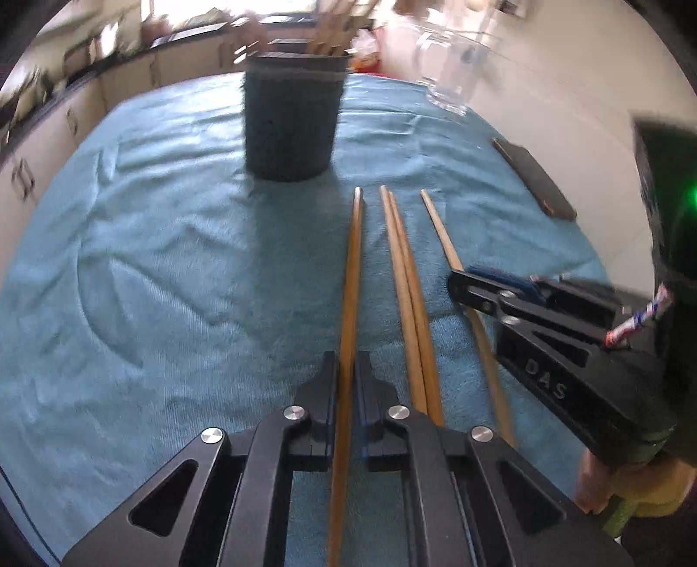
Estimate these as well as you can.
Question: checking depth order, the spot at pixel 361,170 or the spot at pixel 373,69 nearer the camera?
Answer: The spot at pixel 361,170.

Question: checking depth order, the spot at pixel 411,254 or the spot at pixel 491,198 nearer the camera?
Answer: The spot at pixel 411,254.

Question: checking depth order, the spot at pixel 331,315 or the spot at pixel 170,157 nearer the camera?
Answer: The spot at pixel 331,315.

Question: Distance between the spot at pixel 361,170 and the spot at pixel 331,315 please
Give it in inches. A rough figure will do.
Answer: Around 5 inches.

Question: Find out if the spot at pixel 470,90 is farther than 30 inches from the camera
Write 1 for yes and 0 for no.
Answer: 0

